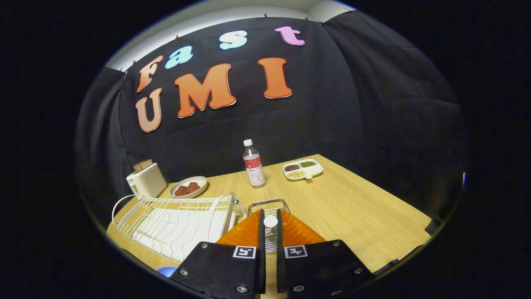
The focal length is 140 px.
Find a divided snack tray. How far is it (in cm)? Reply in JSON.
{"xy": [312, 170], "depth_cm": 48.0}
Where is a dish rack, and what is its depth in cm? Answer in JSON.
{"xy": [166, 223], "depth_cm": 26.4}
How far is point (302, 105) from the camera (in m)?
0.669
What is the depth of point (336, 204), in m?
0.296
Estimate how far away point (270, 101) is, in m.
0.645
